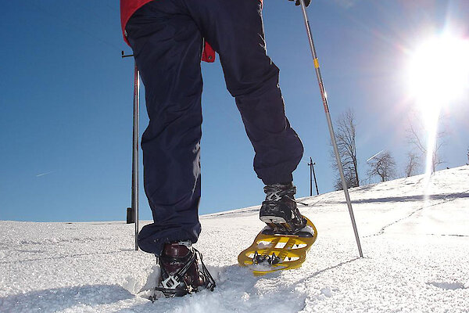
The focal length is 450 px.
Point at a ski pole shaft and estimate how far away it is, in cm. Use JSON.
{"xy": [135, 151], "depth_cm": 214.3}
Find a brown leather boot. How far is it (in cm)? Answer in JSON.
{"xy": [182, 271], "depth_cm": 136.1}
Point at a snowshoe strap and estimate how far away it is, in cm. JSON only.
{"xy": [206, 274], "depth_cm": 141.3}
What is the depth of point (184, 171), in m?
1.49
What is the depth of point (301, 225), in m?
1.78
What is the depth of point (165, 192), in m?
1.48
